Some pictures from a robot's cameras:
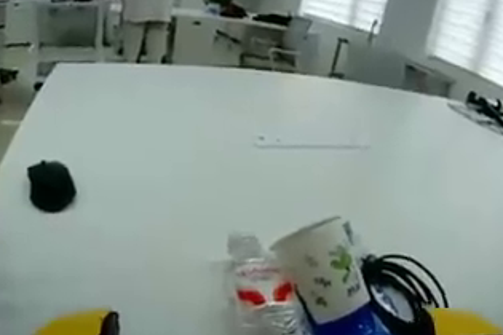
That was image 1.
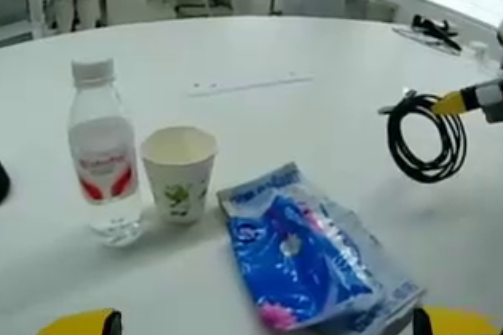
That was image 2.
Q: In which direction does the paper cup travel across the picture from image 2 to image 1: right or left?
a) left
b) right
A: b
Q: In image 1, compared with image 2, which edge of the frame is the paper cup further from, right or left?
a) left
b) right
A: a
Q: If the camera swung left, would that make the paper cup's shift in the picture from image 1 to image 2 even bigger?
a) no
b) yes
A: a
